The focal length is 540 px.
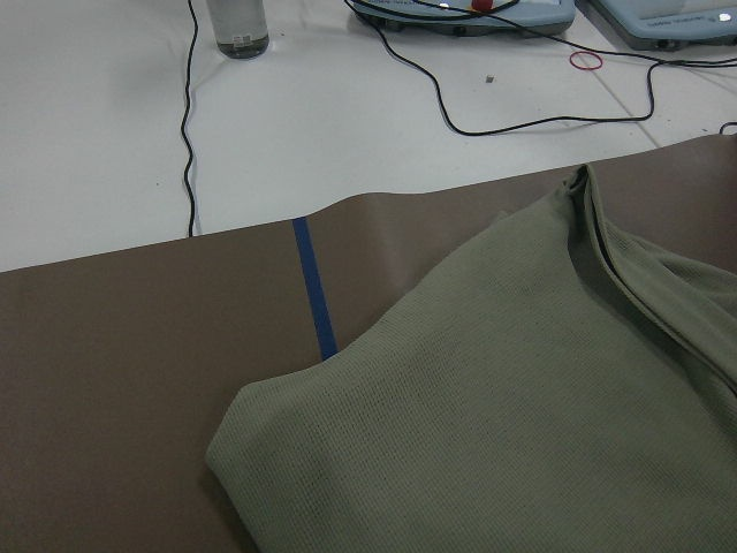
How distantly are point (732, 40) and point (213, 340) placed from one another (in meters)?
0.768

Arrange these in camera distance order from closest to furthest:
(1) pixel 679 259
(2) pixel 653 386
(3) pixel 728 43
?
(2) pixel 653 386 < (1) pixel 679 259 < (3) pixel 728 43

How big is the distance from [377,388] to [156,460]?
12.7 cm

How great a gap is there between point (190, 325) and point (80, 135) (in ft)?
1.334

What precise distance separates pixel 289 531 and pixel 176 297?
0.167 m

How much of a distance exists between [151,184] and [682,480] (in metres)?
0.530

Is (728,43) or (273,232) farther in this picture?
(728,43)

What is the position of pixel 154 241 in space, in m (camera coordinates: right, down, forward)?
(-0.208, -0.037, 0.519)

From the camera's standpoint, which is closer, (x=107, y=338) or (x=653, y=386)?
(x=653, y=386)

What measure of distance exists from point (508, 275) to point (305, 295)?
0.135 metres

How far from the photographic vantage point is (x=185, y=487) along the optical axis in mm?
280

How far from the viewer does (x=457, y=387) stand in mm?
310

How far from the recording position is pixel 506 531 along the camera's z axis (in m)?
0.264

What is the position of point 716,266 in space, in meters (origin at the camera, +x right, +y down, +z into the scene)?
(0.235, -0.009, 0.360)

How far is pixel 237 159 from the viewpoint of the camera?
1.936 ft

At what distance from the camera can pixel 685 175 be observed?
412mm

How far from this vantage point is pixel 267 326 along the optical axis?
13.31 inches

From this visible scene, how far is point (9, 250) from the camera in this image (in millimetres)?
515

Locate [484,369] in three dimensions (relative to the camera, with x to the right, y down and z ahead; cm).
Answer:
(6.8, 5.3, 31.7)

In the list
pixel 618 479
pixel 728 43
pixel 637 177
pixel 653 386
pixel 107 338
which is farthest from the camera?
pixel 728 43

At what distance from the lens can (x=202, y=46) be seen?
72.8cm

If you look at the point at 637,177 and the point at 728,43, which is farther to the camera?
the point at 728,43

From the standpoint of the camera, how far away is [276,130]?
619 millimetres
